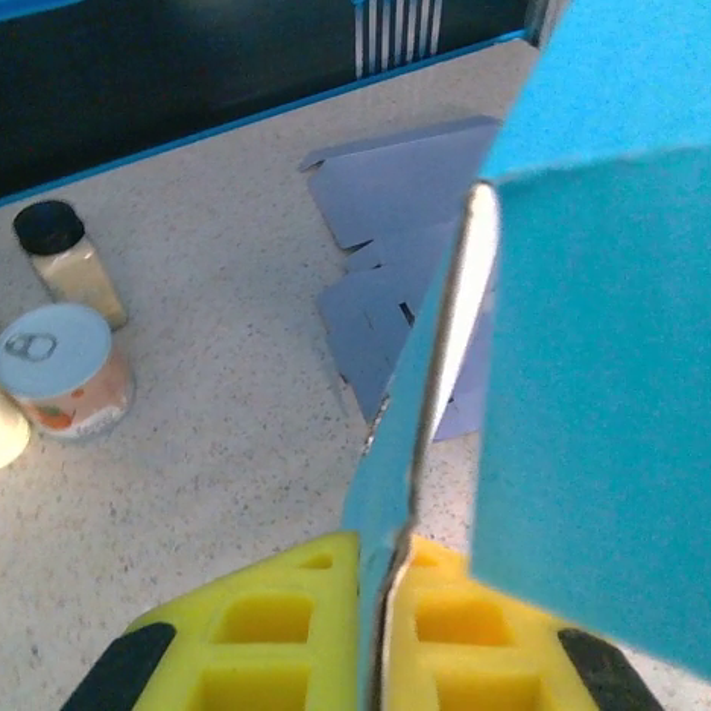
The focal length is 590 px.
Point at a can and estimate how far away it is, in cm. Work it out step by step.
Position in the image: (58, 362)
Edge pixels: (31, 311), (92, 435)
Apparent size = sqrt((92 - 31)^2 + (435 - 311)^2) = 138 px
True size: about 9.3 cm
Distance = focal length * true size / apparent size = 590 * 9.3 / 138 = 39.8 cm
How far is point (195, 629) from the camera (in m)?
0.062
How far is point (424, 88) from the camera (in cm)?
68.4
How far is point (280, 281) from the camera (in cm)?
50.3
